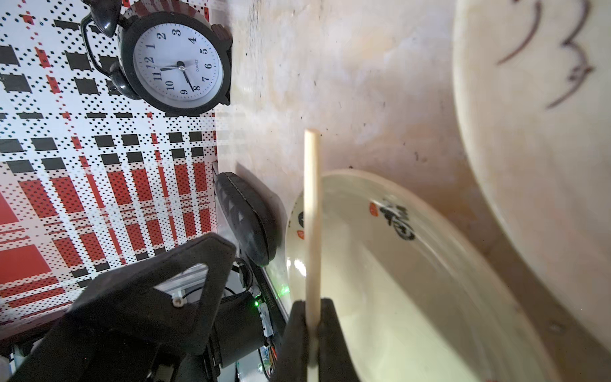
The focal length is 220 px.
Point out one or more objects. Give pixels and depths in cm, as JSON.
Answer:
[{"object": "pale wooden chopstick", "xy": [311, 202], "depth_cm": 6.8}, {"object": "cream plate", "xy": [421, 289], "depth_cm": 9.2}]

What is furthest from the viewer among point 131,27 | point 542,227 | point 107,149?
point 107,149

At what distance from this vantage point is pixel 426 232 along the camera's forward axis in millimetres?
82

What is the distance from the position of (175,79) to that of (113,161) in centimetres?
24.4

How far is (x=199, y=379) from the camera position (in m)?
0.220

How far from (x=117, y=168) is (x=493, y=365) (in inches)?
20.61

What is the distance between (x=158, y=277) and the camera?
10.7 centimetres

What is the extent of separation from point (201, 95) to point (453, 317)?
12.11 inches

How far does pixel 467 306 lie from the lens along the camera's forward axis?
7.7cm

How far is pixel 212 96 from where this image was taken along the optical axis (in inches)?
11.09

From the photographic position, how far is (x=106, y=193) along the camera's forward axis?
16.40 inches

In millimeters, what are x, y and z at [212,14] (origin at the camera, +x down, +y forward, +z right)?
(-221, 305, -125)

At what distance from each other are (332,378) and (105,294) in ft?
0.363

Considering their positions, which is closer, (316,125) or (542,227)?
(542,227)

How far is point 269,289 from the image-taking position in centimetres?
27.5

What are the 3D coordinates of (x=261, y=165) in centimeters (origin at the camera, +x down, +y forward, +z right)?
(-2.5, 23.5, -4.5)

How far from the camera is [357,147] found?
0.115m

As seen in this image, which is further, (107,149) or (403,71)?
(107,149)
